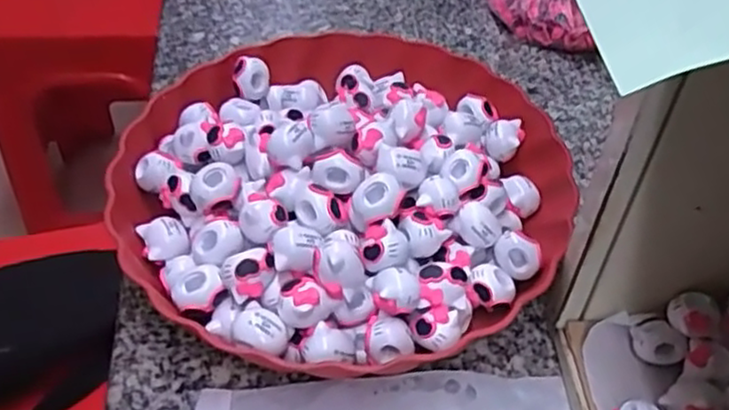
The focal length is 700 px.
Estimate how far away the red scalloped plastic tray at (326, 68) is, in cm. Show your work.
Edges: (106, 198), (580, 198)
Physical size ≈ 26.4 cm
Apparent size = 580 - 106 = 474 px
Distance from the camera = focal length * physical size / apparent size = 700 * 26.4 / 474 = 39.0 cm
